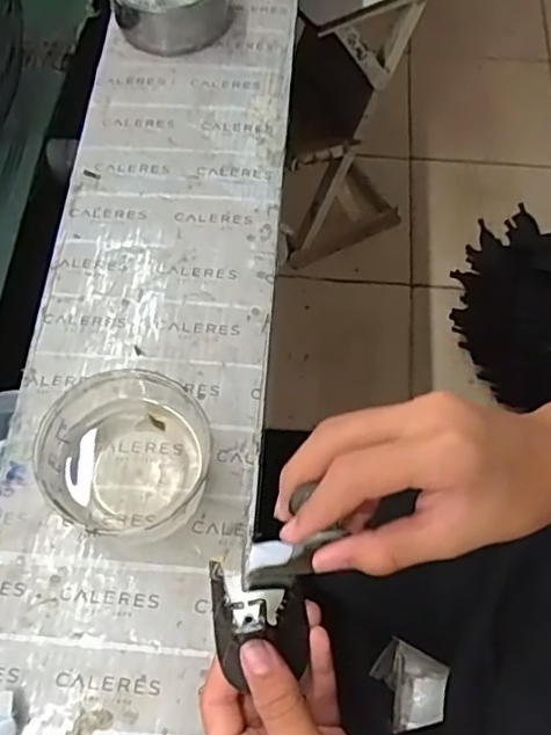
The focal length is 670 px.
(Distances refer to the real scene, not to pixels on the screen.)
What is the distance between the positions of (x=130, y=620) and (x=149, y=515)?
7.4 centimetres

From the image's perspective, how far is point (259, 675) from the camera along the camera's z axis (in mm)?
303

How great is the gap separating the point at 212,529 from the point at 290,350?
1043 millimetres

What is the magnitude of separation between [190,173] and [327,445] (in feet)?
1.393

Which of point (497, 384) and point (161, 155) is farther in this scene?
point (497, 384)

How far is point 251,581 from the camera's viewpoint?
1.048 ft

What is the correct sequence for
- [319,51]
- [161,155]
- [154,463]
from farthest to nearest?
[319,51], [161,155], [154,463]

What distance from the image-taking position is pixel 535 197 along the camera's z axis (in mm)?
1755

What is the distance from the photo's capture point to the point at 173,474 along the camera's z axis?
0.498 meters

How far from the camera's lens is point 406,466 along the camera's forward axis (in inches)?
10.74

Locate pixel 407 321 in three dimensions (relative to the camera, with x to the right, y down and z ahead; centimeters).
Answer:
(31.2, -10.3, 159.0)

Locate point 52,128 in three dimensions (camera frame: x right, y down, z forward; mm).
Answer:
(-224, -238, 699)

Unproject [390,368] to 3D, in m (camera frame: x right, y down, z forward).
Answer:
(0.261, 0.006, 1.524)

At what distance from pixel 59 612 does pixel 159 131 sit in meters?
0.458

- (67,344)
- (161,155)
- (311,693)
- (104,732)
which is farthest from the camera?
(161,155)

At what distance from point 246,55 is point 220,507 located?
490 mm

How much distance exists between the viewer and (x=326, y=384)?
1.489 m

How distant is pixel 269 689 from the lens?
0.986 ft

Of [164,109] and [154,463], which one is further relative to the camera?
[164,109]

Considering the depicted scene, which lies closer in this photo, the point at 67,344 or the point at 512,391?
the point at 67,344

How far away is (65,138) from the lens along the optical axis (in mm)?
705

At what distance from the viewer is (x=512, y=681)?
377mm

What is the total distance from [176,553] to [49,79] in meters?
0.534
